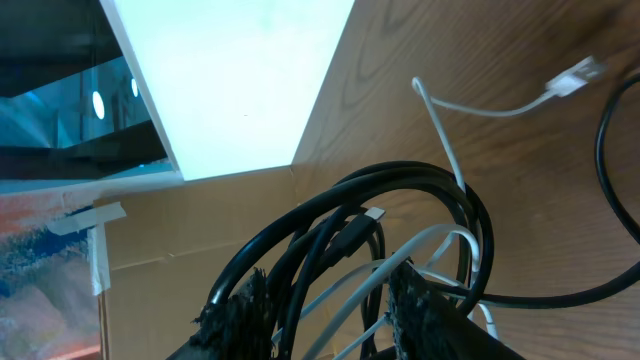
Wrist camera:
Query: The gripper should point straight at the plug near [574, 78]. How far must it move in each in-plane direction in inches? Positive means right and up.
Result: 6.9, 1.7
